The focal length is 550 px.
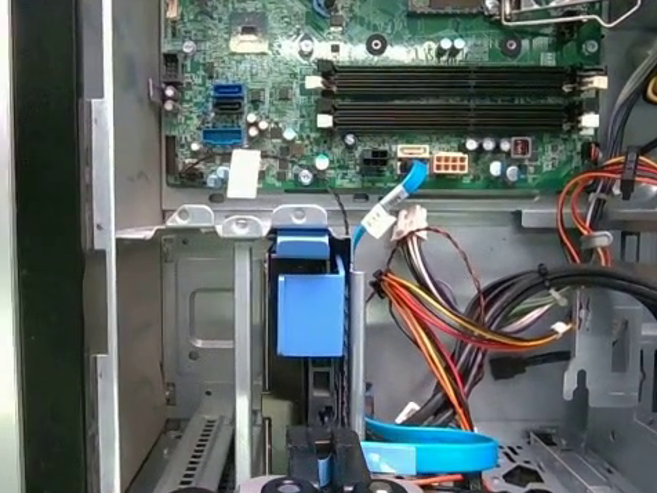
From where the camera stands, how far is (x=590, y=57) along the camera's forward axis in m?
0.32

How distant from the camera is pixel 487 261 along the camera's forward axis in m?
0.33

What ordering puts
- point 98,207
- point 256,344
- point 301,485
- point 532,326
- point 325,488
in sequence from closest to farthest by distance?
point 301,485, point 325,488, point 98,207, point 256,344, point 532,326

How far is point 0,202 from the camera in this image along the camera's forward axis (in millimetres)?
319

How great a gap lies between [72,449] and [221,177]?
0.575 ft

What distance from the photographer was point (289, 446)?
0.502ft

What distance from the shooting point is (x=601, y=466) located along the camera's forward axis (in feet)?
1.02

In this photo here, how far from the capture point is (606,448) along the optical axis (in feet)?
1.03

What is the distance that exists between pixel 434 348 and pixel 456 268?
7.7 centimetres

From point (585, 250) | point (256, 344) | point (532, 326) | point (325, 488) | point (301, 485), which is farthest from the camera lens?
point (532, 326)

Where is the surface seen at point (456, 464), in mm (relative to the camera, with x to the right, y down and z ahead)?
(38, 66, 169)

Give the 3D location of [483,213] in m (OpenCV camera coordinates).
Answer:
(0.091, -0.020, 0.329)

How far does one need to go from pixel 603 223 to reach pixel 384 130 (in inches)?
5.04

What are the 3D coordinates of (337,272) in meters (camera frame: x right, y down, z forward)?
(0.003, 0.009, 0.179)

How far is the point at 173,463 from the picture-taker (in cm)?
25.5

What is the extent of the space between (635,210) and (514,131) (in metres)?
0.07

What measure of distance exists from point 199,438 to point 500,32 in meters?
0.28

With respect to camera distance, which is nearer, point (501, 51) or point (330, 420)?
point (330, 420)

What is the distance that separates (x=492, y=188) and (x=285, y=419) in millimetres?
196

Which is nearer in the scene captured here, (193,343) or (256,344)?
(256,344)

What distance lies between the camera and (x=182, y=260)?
325 millimetres

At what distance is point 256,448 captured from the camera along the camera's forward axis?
0.594 ft
